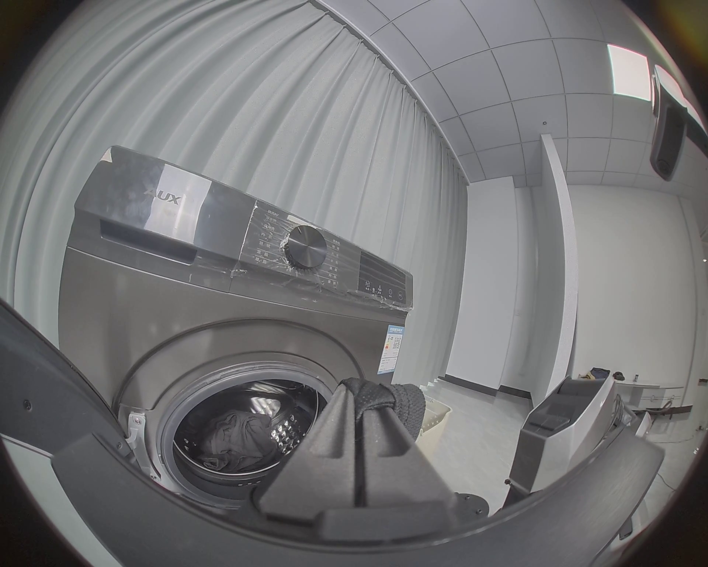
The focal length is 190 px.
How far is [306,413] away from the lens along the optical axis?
1.663ft

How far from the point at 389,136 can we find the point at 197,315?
169.6 cm

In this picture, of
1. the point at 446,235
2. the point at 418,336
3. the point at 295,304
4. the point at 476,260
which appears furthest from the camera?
the point at 476,260

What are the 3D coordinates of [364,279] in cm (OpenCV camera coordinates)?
(1.9, -0.5, 34.8)

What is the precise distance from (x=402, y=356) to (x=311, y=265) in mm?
1418

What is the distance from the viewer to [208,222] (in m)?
0.180

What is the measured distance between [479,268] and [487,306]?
510 millimetres

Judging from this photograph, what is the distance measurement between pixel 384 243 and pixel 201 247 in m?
1.131

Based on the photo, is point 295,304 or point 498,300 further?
point 498,300

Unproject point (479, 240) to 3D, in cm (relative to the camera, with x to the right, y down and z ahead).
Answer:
(173.3, -58.4, 231.6)

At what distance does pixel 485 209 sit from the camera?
2356 mm

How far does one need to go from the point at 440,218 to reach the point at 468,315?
1.268 m

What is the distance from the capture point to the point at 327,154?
3.044 feet

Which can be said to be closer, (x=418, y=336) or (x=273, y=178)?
(x=273, y=178)

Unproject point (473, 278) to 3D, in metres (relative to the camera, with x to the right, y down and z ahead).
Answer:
(1.555, -0.047, 2.254)

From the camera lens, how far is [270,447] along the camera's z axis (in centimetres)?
39.6

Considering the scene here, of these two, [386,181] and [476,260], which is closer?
[386,181]

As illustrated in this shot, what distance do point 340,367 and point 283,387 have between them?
0.368 m

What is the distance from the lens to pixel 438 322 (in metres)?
1.847

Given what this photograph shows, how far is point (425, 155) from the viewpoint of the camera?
1.657 metres

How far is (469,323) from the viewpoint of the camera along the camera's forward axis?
7.071 feet

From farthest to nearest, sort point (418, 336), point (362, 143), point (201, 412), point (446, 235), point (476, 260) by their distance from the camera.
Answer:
point (476, 260)
point (446, 235)
point (418, 336)
point (362, 143)
point (201, 412)

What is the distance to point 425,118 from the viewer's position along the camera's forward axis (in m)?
1.759
